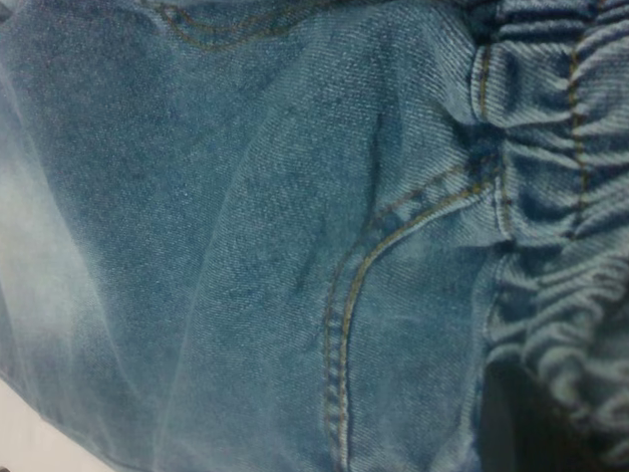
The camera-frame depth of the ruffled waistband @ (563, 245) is 126 millimetres.
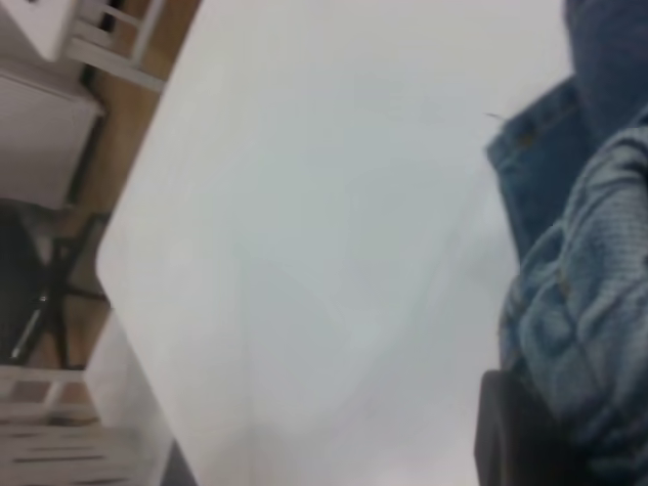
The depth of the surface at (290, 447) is 428 millimetres.
